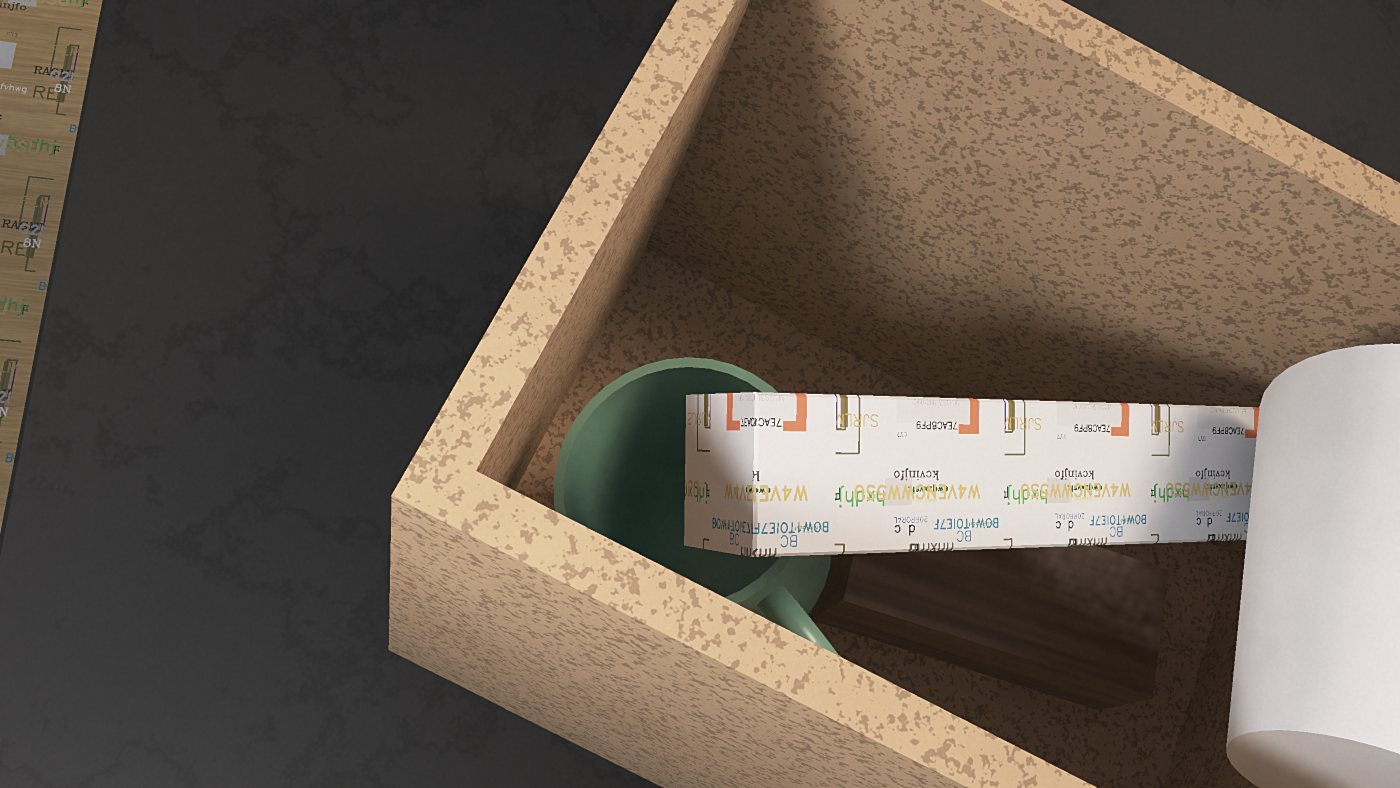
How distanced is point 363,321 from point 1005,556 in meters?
0.257

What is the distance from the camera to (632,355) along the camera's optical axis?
539 millimetres

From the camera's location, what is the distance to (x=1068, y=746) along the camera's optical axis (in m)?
0.526

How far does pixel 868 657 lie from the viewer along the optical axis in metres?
0.520

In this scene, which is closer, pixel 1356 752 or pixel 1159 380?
pixel 1356 752

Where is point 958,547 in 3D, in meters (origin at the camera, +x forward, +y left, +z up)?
(0.364, -0.069, -0.041)

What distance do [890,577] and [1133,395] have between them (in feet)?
0.360

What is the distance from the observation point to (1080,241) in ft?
1.406

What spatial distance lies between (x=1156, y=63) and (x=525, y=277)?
0.181 meters

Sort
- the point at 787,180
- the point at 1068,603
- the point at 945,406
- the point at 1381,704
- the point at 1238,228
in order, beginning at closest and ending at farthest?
the point at 1381,704 → the point at 945,406 → the point at 1238,228 → the point at 787,180 → the point at 1068,603

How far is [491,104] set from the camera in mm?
565

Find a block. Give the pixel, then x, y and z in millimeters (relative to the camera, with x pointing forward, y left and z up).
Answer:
(1012, 614), at (495, -113, -80)

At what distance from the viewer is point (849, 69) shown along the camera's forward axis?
404 millimetres

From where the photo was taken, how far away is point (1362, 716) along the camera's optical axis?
12.66 inches

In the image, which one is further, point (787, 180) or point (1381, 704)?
point (787, 180)

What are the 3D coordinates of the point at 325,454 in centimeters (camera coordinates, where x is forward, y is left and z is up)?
(50.4, 13.8, -2.2)

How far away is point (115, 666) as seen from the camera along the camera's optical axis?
466mm
